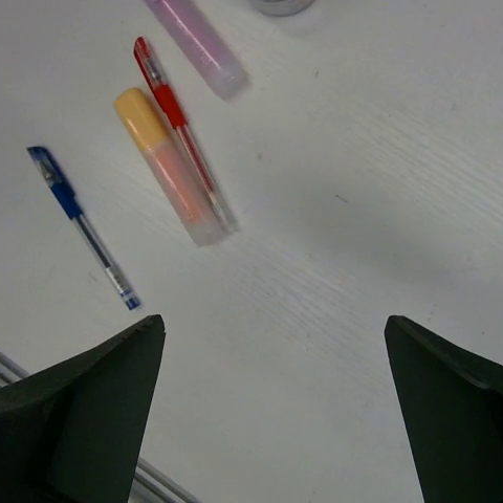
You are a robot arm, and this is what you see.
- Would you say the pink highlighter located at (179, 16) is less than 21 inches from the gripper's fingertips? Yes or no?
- Yes
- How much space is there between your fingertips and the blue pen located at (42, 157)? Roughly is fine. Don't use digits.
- Ten inches
